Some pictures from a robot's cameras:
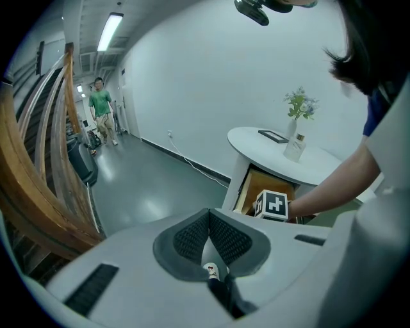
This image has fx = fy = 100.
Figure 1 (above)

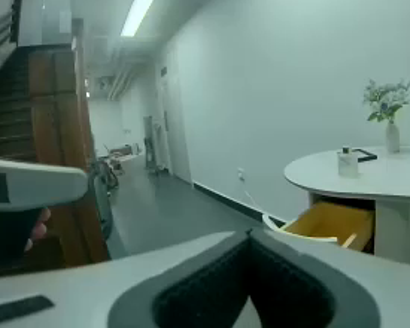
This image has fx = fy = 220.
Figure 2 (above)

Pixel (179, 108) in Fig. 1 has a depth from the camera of 102.7 centimeters.
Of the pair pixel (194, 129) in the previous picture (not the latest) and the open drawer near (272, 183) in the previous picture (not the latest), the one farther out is pixel (194, 129) in the previous picture (not the latest).
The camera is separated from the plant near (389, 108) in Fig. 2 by 61.2 centimeters.
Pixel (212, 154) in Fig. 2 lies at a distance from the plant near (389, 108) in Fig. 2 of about 188.8 centimeters.
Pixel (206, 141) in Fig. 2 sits 246.8 centimeters from the camera.
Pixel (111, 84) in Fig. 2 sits 423.5 centimeters from the camera.
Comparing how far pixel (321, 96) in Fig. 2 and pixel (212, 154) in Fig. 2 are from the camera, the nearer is pixel (321, 96) in Fig. 2.
